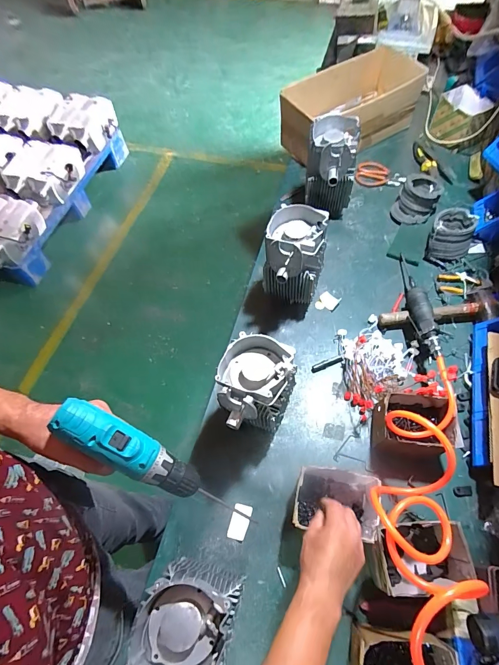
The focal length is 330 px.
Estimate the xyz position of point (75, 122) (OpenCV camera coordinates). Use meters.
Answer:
(-0.961, -1.108, 2.171)

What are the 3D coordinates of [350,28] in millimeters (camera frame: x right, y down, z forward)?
(401, -1121, 1506)

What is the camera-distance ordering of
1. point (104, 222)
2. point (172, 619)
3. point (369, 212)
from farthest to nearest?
point (104, 222) → point (369, 212) → point (172, 619)

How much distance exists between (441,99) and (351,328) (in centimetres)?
88.8

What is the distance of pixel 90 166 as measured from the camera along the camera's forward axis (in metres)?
2.131

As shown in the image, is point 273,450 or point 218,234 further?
point 218,234

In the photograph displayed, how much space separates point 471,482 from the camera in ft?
1.911

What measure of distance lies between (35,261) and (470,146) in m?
1.992

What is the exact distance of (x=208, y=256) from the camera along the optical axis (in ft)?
6.644

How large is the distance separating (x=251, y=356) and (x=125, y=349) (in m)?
1.220

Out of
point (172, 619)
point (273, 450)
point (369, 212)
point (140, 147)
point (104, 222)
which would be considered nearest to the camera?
point (172, 619)

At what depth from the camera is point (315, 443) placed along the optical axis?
0.669 m

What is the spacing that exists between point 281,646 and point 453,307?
774 millimetres

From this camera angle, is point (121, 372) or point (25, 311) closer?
point (121, 372)

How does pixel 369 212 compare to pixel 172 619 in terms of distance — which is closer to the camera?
pixel 172 619

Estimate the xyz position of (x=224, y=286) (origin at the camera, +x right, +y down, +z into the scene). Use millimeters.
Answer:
(-128, -211, 1887)

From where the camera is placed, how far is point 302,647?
0.289 meters

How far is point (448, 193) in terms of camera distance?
1.100 metres

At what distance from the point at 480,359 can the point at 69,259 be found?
2.084m

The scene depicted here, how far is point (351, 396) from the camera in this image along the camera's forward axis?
712 mm

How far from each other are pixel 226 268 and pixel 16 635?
1.841 metres

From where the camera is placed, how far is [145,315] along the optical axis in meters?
1.770

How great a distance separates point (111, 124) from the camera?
2204 mm
